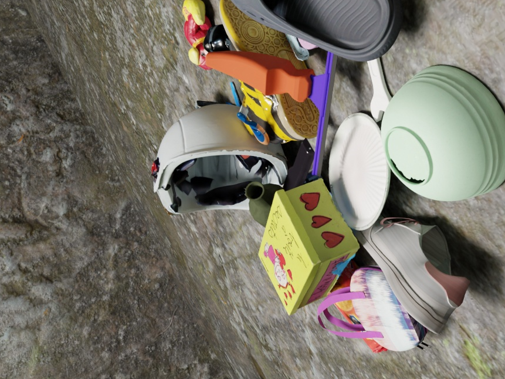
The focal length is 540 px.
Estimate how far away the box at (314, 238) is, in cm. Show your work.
Endpoints: (275, 193), (329, 290)
Real size ≈ 16.7 cm
Size in the image = sqrt((329 - 275)^2 + (290 - 193)^2) = 111 px
Depth = focal length * real size / size in the image = 540 * 16.7 / 111 = 81.2 cm
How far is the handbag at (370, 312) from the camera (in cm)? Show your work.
Endpoints: (355, 270), (413, 348)
Real size ≈ 14.5 cm
Size in the image = sqrt((413 - 355)^2 + (348 - 270)^2) = 97 px
Depth = focal length * real size / size in the image = 540 * 14.5 / 97 = 80.7 cm
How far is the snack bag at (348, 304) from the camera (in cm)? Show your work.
Endpoints: (349, 262), (380, 352)
Real size ≈ 15.8 cm
Size in the image = sqrt((380 - 349)^2 + (352 - 262)^2) = 95 px
Depth = focal length * real size / size in the image = 540 * 15.8 / 95 = 89.8 cm
